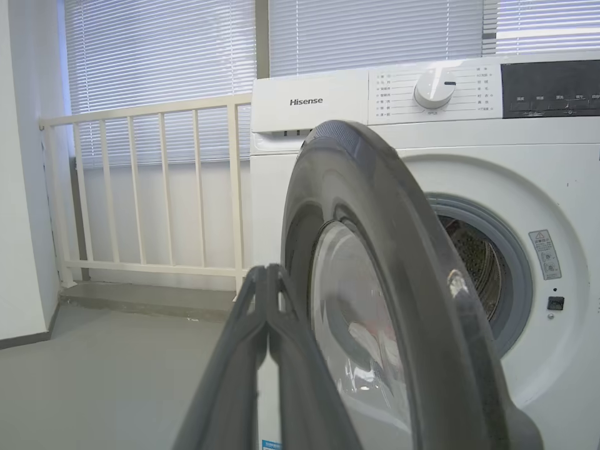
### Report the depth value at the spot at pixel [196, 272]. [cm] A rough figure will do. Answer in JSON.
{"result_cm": 137}

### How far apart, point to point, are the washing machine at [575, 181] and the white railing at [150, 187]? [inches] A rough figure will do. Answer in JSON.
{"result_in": 55}

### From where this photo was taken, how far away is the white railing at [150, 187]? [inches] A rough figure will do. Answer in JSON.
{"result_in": 53}

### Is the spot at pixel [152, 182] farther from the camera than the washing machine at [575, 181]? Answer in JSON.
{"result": true}

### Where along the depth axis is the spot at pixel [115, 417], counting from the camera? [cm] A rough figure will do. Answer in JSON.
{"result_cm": 79}

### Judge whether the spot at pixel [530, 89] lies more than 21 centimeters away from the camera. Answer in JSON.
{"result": true}

